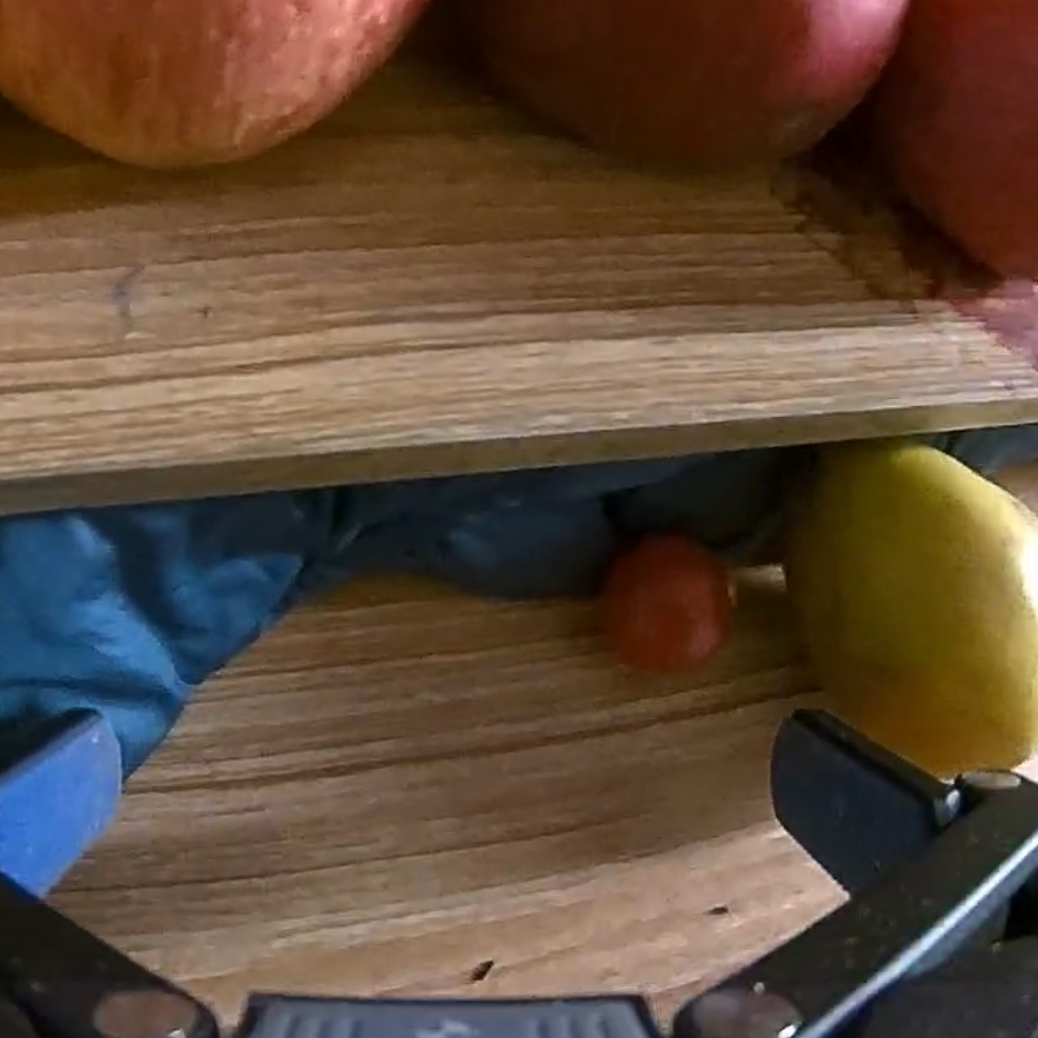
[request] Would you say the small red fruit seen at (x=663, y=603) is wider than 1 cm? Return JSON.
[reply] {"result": true}
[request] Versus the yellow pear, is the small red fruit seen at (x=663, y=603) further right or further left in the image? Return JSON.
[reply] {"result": "left"}
